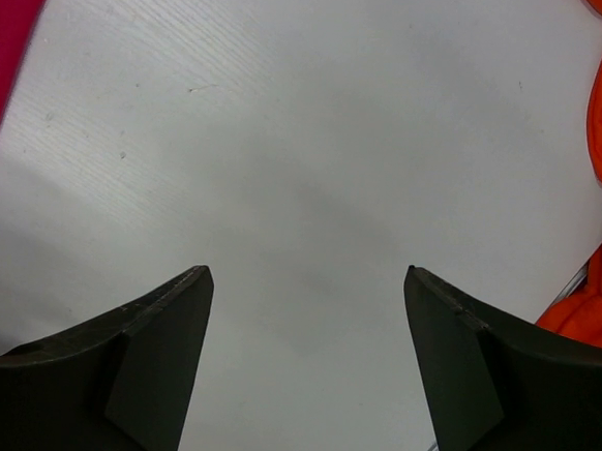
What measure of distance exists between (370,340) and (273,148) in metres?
0.20

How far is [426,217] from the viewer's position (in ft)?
1.15

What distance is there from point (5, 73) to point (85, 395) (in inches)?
11.10

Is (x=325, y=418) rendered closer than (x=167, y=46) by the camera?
No

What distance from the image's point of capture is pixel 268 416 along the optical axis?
14.80 inches

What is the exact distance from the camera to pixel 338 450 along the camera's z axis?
0.40 m

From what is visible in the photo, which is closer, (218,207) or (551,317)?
(218,207)

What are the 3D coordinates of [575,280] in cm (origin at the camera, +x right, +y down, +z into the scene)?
(27.8, 5.6, 40.6)

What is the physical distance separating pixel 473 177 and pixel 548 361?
1.028 feet

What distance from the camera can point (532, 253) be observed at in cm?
37.9

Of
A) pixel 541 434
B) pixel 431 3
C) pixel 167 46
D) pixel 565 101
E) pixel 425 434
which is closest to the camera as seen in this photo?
pixel 541 434

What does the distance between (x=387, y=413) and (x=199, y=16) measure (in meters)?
0.38

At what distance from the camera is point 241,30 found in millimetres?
285

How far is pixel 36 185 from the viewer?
28.9cm

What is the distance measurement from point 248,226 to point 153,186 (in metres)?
0.08

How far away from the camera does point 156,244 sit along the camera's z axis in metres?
0.32

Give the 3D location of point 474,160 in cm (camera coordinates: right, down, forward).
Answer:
(14.8, -5.5, 34.3)

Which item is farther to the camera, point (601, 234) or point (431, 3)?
point (601, 234)

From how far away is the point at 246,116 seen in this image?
11.86 inches

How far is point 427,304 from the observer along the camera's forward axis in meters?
0.12

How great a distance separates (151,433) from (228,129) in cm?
23.8

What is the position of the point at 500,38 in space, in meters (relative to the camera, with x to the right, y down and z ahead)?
(0.159, -0.149, 0.319)

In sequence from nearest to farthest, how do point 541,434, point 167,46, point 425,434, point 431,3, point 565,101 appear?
point 541,434 < point 167,46 < point 431,3 < point 565,101 < point 425,434
